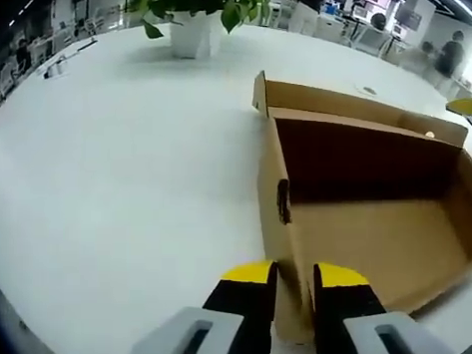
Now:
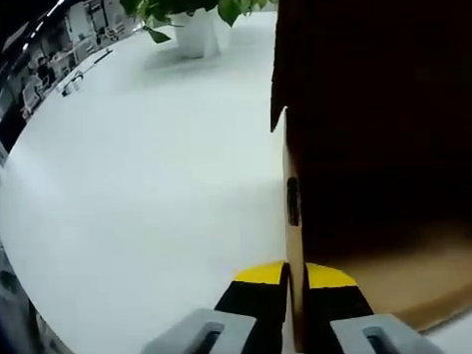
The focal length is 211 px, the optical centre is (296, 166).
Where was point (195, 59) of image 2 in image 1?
[186, 59]
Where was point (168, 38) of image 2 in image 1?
[161, 35]
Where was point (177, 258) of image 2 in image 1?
[178, 233]
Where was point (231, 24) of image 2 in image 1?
[228, 30]
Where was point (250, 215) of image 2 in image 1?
[251, 195]
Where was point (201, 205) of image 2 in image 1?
[202, 185]
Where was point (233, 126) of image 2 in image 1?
[228, 120]
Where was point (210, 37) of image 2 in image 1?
[203, 40]
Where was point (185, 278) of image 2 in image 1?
[187, 253]
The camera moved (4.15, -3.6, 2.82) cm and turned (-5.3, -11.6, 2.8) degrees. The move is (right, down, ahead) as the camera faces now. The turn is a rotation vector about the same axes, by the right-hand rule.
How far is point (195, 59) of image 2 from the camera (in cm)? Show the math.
Same point in image 1: (186, 59)
Lens distortion: too large to triangulate
Depth ≈ 41.3 cm
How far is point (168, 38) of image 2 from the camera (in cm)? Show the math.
Same point in image 1: (161, 35)
Lens distortion: too large to triangulate
Depth ≈ 39.7 cm
